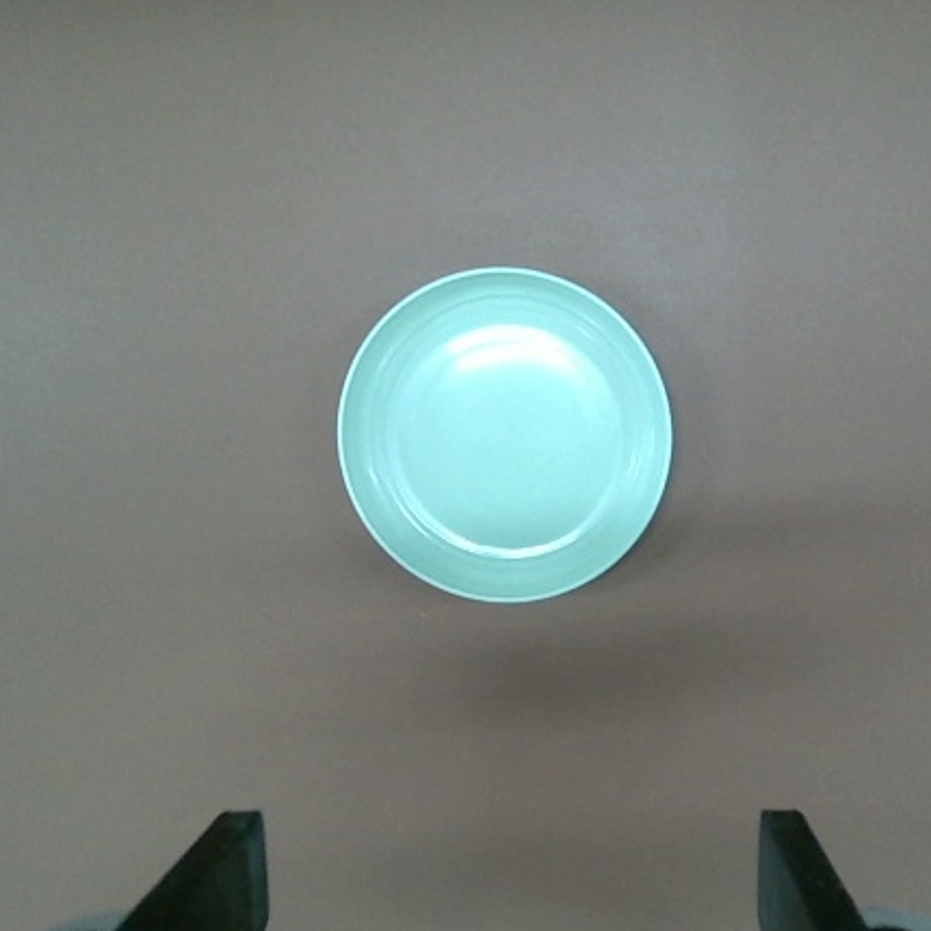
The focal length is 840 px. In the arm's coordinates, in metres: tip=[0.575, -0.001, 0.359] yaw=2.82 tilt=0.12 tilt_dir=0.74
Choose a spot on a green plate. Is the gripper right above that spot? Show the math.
Green plate: pixel (505, 414)
Where the gripper would land: (585, 498)
Gap right in the image ≈ -0.049 m
Gap up in the image ≈ 0.051 m
Image right, in the arm's axes = (cos(yaw), sin(yaw)) = (cos(2.82), sin(2.82)) = (-0.949, 0.316)
Image up, in the arm's axes = (-sin(yaw), cos(yaw)) = (-0.316, -0.949)
Move = gap right · image right + gap up · image up = -0.049 · (-0.949, 0.316) + 0.051 · (-0.316, -0.949) = (0.030, -0.064) m
Goal = tip + move = (0.575, -0.001) + (0.030, -0.064) = (0.605, -0.065) m
Length of the move = √(0.030² + (-0.064)²) = 0.071 m
Lined up (within 0.02 m)? 0.071 ≥ 0.02, so no
